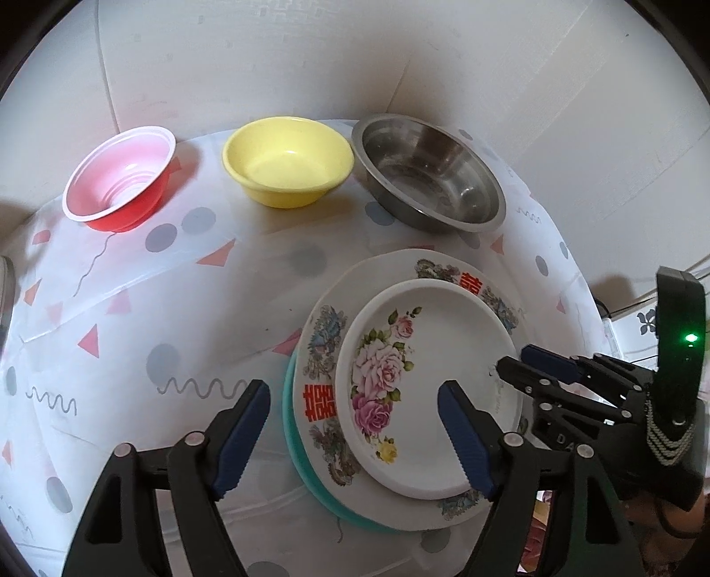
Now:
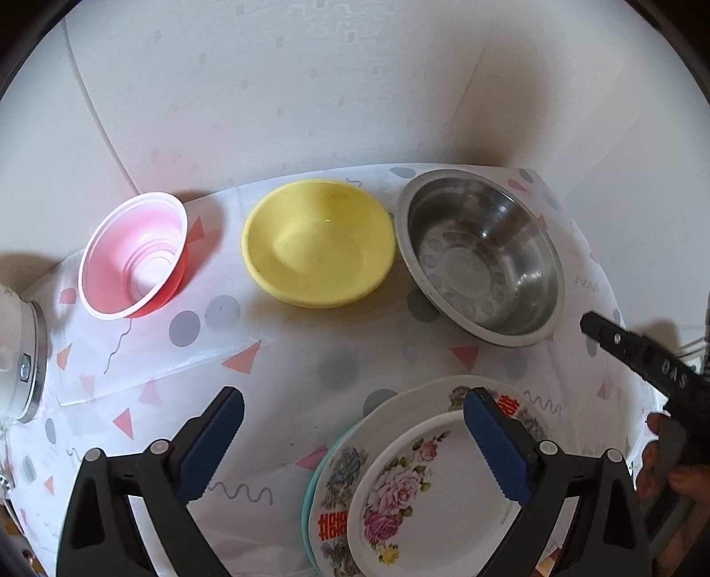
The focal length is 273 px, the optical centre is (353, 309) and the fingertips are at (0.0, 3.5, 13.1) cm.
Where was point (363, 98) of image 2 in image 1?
[323, 63]
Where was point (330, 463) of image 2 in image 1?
[310, 323]
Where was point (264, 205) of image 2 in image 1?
[241, 132]
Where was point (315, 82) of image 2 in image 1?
[286, 46]
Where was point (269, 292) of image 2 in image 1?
[247, 188]
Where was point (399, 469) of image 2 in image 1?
[379, 344]
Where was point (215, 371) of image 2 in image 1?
[189, 270]
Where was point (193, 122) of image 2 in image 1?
[182, 72]
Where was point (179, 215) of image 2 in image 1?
[166, 141]
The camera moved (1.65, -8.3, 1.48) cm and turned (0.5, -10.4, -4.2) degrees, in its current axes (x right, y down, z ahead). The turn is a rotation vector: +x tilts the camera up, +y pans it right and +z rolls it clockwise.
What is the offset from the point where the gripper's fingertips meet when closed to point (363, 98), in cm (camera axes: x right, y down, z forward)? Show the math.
Same point in image 1: (323, 63)
Lens distortion: too large to triangulate
Depth by eye ≈ 21.6 cm
Right of the camera ≈ 1.1 cm
Down from the camera ≈ -21.4 cm
From the fingertips = (right, down, depth) - fingertips = (1.1, -21.4, 21.6) - (0.0, 3.5, 13.1) = (1.1, -24.9, 8.5) cm
Between the fingers? no
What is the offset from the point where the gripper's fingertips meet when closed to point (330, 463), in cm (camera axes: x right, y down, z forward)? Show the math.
Same point in image 1: (310, 323)
Lens distortion: too large to triangulate
Depth by eye ≈ 14.1 cm
Right of the camera ≈ -1.3 cm
Down from the camera ≈ 9.0 cm
From the fingertips = (right, down, depth) - fingertips = (-1.3, 9.0, 14.1) - (0.0, 3.5, 13.1) = (-1.3, 5.5, 1.0) cm
Between the fingers? no
